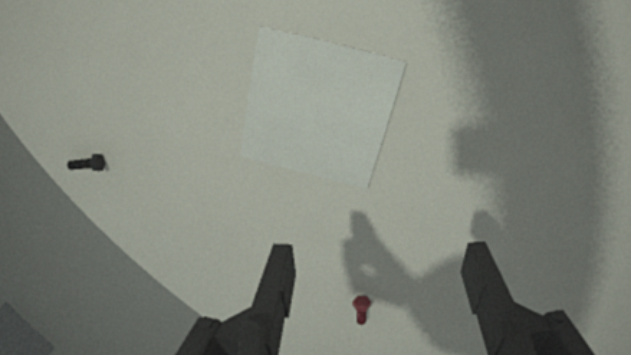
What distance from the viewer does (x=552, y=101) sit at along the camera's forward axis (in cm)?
18.0

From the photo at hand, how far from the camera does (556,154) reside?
0.195 meters

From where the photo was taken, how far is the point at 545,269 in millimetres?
239

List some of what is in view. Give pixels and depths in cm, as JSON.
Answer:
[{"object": "bolt", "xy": [361, 308], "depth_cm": 26.4}]

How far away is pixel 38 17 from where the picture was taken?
0.666 ft

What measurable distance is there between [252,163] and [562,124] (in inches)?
7.53

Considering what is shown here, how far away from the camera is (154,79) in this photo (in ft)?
0.699

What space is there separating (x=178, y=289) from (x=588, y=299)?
1.175 ft

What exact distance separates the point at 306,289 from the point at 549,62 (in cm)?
22.9

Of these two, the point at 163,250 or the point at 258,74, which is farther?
the point at 163,250

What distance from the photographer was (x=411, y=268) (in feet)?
0.832

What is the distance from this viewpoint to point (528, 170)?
0.203 metres

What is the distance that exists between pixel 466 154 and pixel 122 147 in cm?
22.9

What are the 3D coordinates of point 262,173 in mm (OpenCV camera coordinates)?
(-33, -3, 233)

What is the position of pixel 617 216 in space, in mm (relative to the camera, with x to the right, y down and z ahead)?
(217, 33, 208)

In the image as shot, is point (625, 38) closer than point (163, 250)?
Yes

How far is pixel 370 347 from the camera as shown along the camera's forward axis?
1.009 ft
